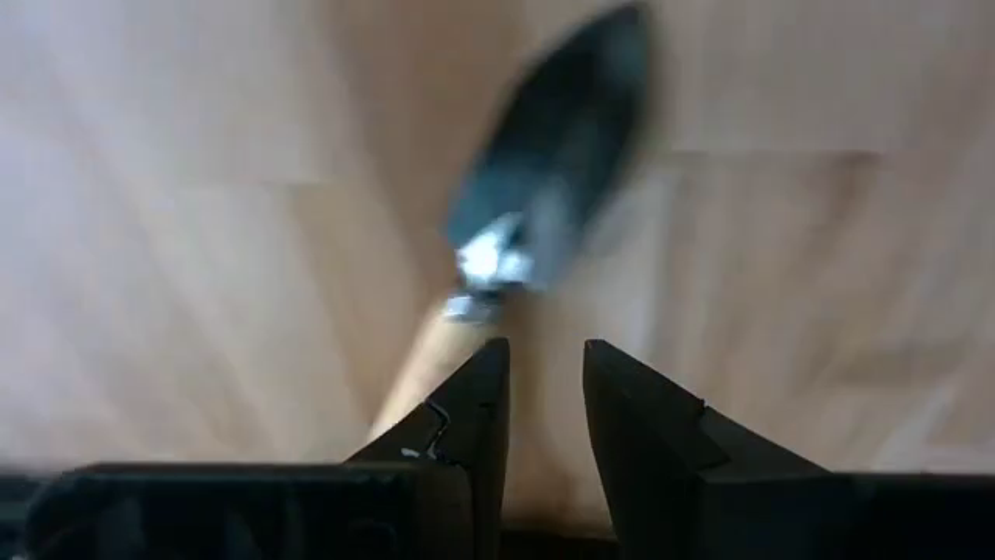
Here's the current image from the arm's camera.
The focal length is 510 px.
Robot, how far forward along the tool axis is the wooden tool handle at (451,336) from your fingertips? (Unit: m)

0.039 m

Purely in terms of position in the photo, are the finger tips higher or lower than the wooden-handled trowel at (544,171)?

Lower

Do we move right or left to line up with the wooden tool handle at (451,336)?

Left

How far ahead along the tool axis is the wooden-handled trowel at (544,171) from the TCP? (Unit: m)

0.026 m

